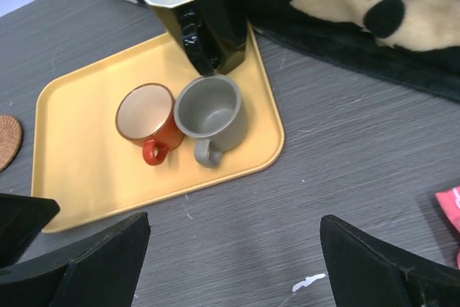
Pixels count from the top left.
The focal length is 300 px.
For someone standing in front of the camera and facing it, is the orange cup to their left or right?
a. left
b. right
b

Suppose the image is cut down the middle and the two halves trade places. Would the orange cup then sit in the left-hand half?
a. no
b. yes
a

If a pan meant to centre the brown coaster at column 10, row 128 went the wrong way, which edge of the view would the brown coaster at column 10, row 128 drift toward, right or left?
a. left
b. right
a

Scanning the photo from its left edge to its right, does the centre come after or before the brown coaster at column 10, row 128?
a. after
b. before
a

